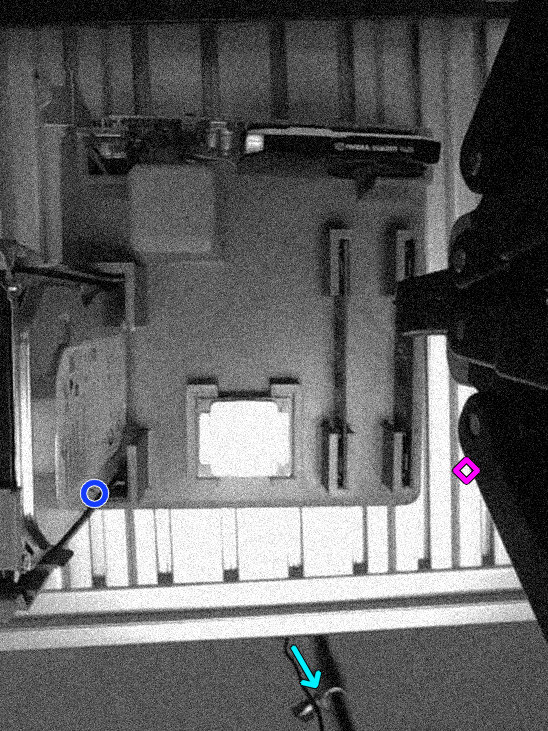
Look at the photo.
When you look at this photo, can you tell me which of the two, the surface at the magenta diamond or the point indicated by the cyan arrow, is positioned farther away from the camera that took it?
point indicated by the cyan arrow
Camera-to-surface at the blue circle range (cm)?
25.9
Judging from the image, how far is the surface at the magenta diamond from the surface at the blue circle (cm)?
22.0
